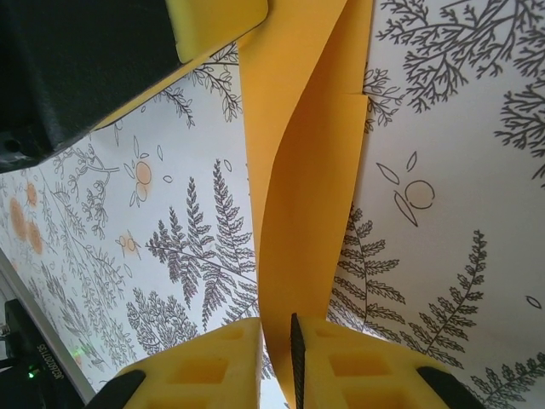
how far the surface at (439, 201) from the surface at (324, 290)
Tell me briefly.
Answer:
Approximately 4.2cm.
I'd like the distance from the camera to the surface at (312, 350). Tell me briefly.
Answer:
Approximately 6.9cm.
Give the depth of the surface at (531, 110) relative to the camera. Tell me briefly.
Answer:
6.8cm, roughly.
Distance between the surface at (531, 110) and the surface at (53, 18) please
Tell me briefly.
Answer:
About 9.9cm, straight-line.
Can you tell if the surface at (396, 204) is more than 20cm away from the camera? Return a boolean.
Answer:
False
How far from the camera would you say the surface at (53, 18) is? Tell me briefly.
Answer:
Maybe 6.6cm.
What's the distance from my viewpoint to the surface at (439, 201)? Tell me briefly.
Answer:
The surface at (439, 201) sits about 8.2cm away.
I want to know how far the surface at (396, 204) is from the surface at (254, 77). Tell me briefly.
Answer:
The distance is about 5.8cm.
